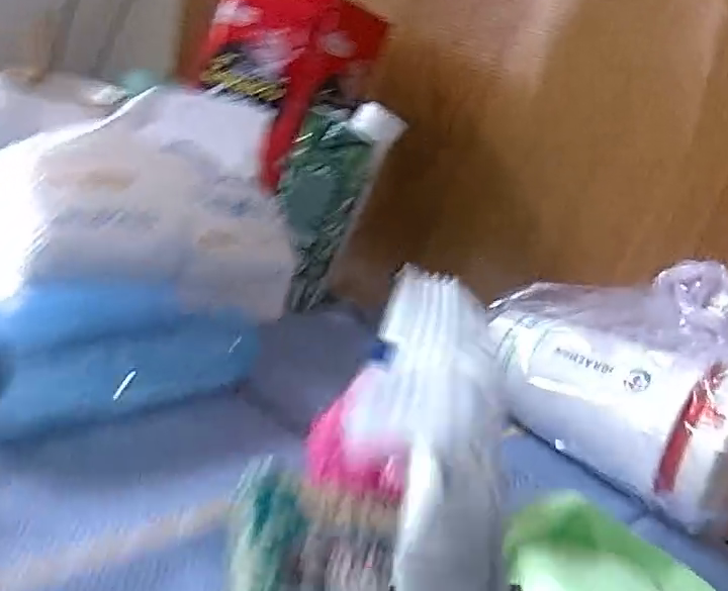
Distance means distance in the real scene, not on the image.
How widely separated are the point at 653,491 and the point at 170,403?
0.740 ft

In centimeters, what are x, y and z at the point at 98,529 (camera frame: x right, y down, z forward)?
(-8.0, 6.6, 20.6)

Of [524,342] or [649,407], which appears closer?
[649,407]

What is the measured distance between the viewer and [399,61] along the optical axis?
1.808 feet

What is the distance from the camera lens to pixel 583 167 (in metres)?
0.475

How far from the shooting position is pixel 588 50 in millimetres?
468

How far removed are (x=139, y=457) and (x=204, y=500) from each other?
0.099ft

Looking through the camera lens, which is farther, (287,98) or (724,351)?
(287,98)

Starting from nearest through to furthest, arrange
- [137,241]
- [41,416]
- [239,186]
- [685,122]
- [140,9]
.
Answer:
[41,416]
[137,241]
[239,186]
[685,122]
[140,9]

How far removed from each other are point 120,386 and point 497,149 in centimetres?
33.1

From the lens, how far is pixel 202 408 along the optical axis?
0.296 m

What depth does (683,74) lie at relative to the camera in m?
0.432

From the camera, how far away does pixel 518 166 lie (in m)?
0.503

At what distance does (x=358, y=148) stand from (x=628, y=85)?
0.178m

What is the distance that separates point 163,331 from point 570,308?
217mm

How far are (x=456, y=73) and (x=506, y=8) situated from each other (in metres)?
0.059

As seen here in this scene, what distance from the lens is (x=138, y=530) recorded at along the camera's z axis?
0.211 meters

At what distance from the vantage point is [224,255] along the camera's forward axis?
1.196ft

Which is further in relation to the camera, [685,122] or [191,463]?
[685,122]

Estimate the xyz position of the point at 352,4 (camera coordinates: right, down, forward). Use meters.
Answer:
(-0.011, -0.183, 0.449)

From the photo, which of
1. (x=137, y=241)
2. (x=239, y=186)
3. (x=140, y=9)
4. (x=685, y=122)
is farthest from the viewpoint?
(x=140, y=9)

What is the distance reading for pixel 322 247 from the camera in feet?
1.483

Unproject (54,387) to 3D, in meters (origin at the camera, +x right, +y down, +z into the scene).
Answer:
(-0.106, 0.028, 0.242)
